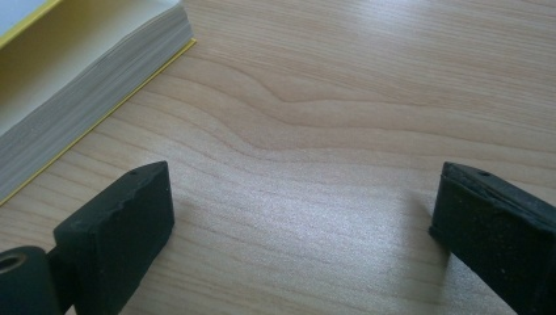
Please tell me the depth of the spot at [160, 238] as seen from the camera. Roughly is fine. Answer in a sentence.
Looking through the camera, the spot at [160, 238] is about 8 centimeters away.

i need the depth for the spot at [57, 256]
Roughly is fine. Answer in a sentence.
In camera coordinates, the spot at [57, 256] has a depth of 6 centimeters.

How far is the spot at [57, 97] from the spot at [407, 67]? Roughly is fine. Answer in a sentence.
The distance separating the spot at [57, 97] and the spot at [407, 67] is roughly 14 centimeters.

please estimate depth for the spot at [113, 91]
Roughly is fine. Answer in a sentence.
The distance between the camera and the spot at [113, 91] comes out to 12 centimeters.

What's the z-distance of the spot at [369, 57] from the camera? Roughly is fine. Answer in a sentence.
The spot at [369, 57] appears at a camera distance of 14 centimeters.

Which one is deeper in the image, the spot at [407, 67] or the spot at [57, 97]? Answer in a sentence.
Measured from the camera, the farther of the spot at [57, 97] and the spot at [407, 67] is the spot at [407, 67].

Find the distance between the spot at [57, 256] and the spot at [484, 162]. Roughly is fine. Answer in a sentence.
Taking depth into account, the spot at [57, 256] and the spot at [484, 162] are 14 centimeters apart.

